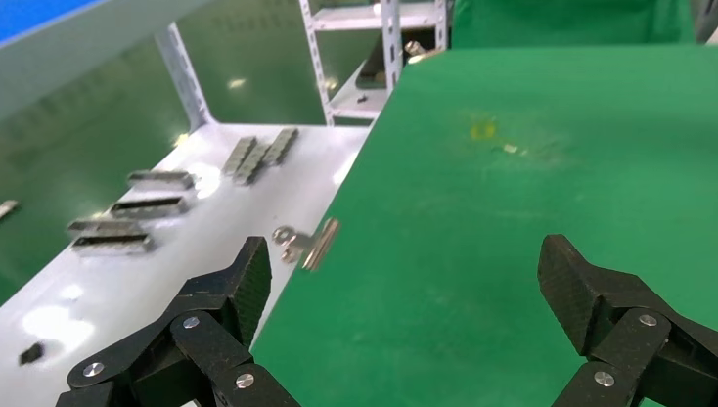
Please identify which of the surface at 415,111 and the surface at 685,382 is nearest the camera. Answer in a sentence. Of the surface at 685,382 and the surface at 415,111, the one nearer the lens is the surface at 685,382.
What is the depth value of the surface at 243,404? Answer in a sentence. The camera sees the surface at 243,404 at a depth of 0.081 metres.
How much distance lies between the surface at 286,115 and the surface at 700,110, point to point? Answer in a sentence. The Euclidean distance from the surface at 286,115 to the surface at 700,110 measures 1.921 metres.
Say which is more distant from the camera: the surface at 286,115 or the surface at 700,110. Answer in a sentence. Checking the surface at 286,115 against the surface at 700,110, the farther from the camera turns out to be the surface at 286,115.
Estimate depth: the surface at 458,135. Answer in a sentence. Along the camera's viewing axis, the surface at 458,135 is 0.560 metres out.
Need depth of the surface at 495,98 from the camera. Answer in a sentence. The surface at 495,98 has a depth from the camera of 0.622 metres.
